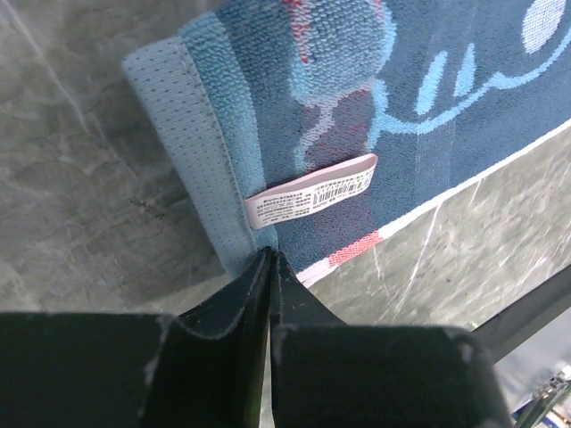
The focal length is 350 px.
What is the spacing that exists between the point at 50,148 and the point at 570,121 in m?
0.260

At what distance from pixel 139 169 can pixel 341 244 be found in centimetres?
9.3

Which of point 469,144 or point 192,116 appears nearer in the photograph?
point 192,116

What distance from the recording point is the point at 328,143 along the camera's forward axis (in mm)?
126

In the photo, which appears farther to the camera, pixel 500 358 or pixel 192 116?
pixel 500 358

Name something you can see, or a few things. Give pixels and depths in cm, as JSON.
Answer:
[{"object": "label", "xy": [313, 192], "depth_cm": 13.0}]

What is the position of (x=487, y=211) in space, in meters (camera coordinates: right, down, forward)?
(0.135, -0.003, 0.230)

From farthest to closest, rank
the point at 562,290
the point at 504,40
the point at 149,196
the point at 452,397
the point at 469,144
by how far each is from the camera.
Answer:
1. the point at 562,290
2. the point at 469,144
3. the point at 504,40
4. the point at 149,196
5. the point at 452,397

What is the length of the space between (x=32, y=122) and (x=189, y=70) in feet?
0.143

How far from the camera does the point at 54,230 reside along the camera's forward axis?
0.107 meters

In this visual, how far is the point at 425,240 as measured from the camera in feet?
0.694

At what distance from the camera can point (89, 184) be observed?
105 mm

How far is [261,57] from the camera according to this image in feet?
0.315

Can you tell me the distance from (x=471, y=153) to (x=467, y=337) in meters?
0.164

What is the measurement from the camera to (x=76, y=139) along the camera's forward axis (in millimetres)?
97

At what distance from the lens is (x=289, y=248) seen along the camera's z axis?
148mm

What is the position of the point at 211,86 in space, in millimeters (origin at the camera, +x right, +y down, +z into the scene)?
(-19, -35, 93)

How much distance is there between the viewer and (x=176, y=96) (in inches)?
3.55
